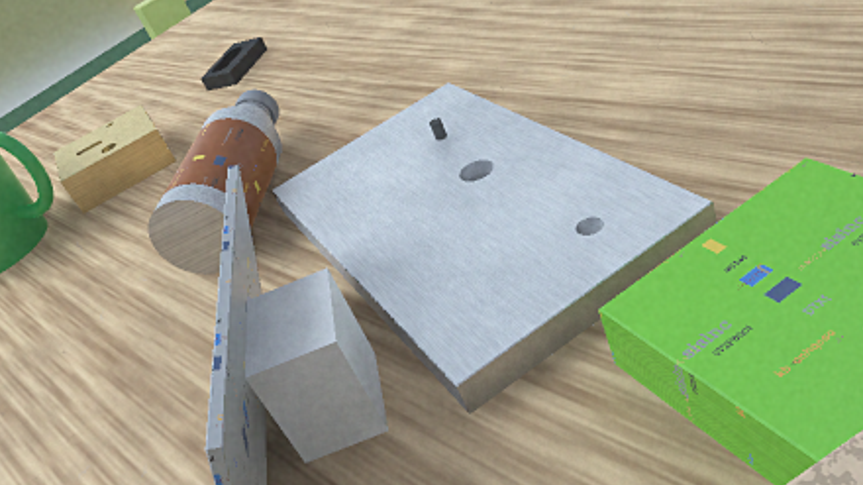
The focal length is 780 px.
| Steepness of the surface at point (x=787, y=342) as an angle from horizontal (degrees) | 0° |
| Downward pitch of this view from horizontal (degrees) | 35° |
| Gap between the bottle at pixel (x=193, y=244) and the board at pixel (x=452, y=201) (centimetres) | 0.6 cm |
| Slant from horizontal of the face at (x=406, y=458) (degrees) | 0° |
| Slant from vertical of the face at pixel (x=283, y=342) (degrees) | 90° |
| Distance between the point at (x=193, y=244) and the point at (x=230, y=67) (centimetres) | 28.8 cm |
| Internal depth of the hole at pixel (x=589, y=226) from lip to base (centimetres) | 0.5 cm |
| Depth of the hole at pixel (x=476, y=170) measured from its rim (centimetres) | 0.8 cm |
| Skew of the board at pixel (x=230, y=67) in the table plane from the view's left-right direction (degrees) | 73° |
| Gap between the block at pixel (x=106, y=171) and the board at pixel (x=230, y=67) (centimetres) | 6.8 cm |
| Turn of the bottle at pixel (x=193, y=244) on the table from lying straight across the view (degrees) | 86° |
